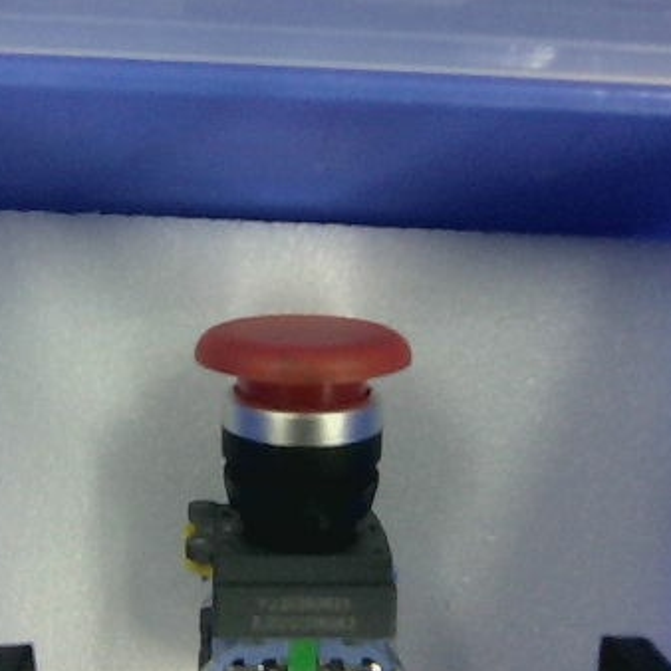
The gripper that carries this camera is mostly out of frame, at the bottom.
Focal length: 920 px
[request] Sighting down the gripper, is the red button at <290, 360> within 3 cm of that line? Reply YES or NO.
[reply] NO
